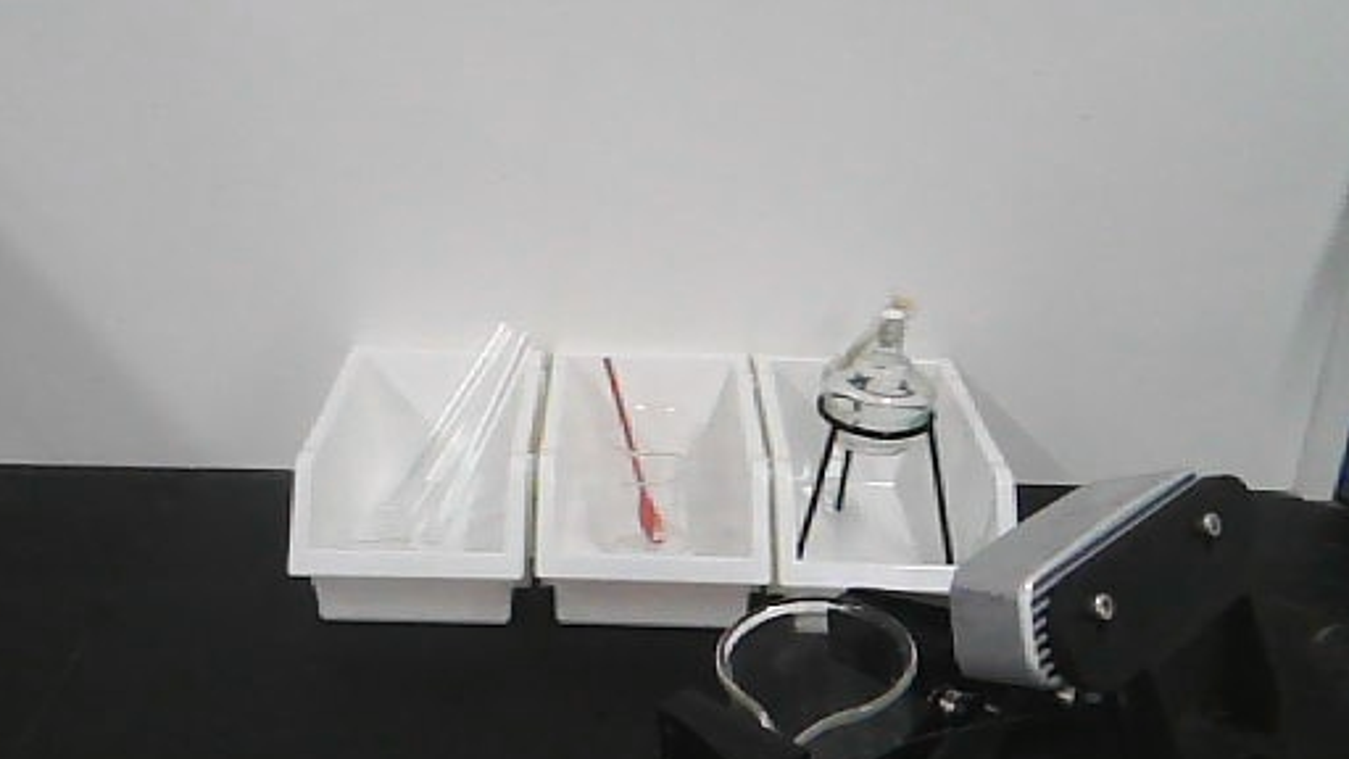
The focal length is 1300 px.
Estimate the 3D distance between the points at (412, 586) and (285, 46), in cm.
40.1
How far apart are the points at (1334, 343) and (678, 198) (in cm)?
51.3
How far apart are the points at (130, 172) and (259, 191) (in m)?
0.100
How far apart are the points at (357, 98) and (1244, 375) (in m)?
0.718
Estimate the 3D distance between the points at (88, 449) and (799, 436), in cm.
58.7
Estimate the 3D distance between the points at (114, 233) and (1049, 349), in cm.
73.7
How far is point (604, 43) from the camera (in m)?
0.929
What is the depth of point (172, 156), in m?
0.975
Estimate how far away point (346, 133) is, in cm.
96.1
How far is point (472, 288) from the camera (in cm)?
101.1
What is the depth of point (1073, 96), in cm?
94.4
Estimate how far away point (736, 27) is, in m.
0.924
